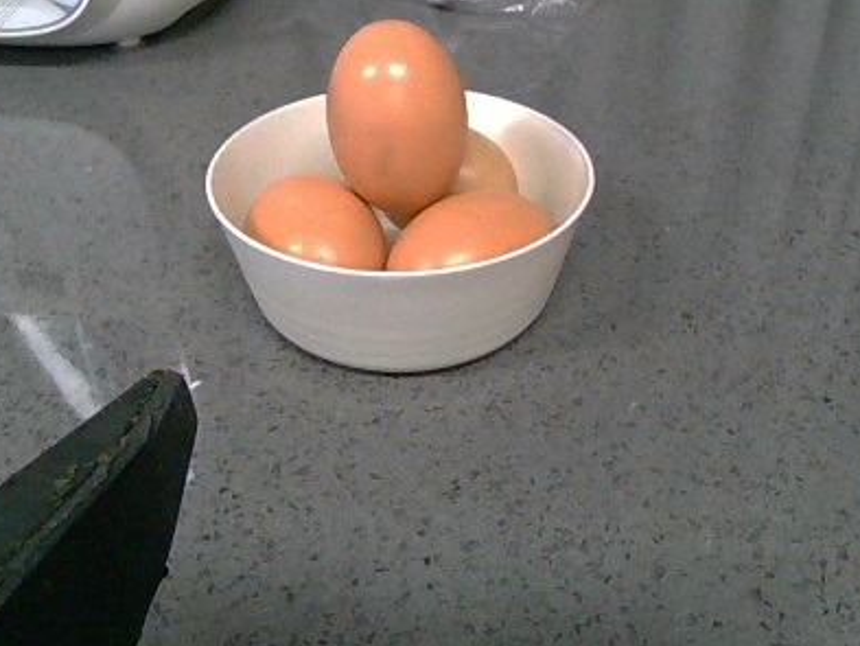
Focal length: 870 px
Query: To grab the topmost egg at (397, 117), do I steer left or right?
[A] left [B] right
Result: A
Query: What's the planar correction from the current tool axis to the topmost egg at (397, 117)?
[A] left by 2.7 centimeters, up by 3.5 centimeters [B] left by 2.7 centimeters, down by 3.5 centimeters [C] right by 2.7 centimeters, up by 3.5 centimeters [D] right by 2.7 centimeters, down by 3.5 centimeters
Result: B
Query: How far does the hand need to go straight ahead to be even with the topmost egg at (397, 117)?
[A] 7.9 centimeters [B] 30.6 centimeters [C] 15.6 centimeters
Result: C
